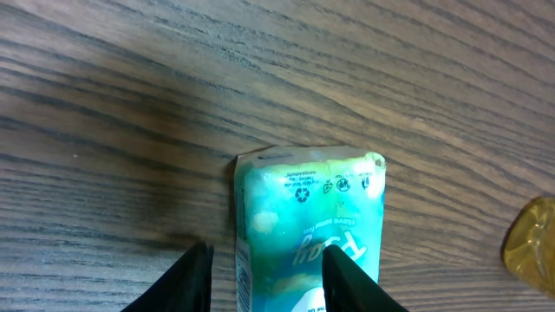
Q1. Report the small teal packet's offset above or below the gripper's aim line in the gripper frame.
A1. up by 2.4 cm

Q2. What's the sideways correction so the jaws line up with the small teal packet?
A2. right by 1.1 cm

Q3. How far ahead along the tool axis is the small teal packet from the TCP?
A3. 0.6 cm

